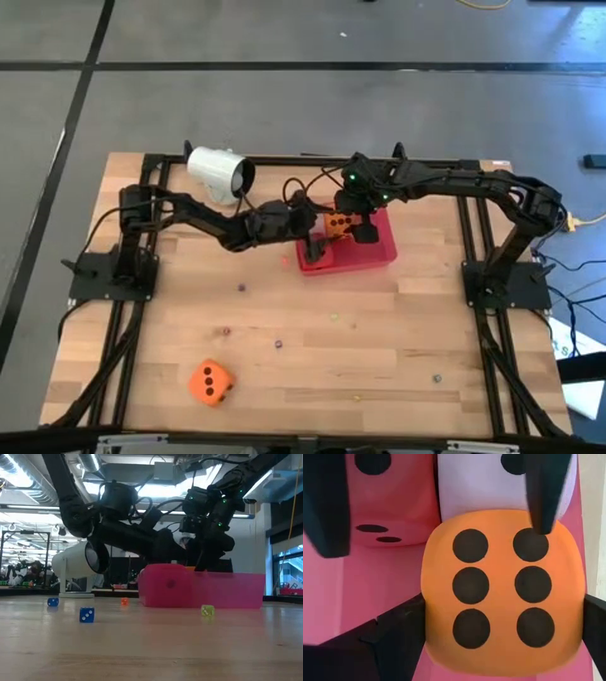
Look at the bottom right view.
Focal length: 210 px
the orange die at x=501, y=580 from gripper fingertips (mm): 14
